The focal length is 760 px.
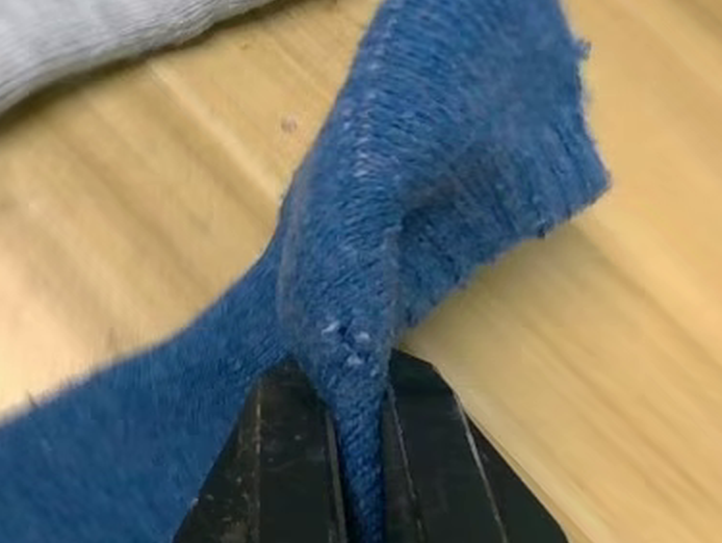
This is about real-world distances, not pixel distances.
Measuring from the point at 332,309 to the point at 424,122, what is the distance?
29 millimetres

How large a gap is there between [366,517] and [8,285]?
0.089m

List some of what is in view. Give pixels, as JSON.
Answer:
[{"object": "blue sock", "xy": [428, 201]}]

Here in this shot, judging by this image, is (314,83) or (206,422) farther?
(314,83)

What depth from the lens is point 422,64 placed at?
9.7 cm

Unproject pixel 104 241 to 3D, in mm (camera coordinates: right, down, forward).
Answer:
(-49, -6, 139)

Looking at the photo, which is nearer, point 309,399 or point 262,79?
point 309,399

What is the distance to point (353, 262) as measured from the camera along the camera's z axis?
0.083 metres

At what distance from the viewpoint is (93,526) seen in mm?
93

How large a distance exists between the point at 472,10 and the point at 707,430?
9.6 centimetres

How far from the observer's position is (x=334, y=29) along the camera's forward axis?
0.173m

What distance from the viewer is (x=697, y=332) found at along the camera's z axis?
160mm

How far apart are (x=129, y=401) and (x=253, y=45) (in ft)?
0.296

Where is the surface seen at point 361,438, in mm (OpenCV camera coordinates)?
(0, 17, 77)

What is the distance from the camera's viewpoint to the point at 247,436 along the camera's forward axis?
0.240 feet

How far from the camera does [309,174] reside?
0.091 m

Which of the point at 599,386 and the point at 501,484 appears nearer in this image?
the point at 501,484

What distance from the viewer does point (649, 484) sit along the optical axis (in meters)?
0.144
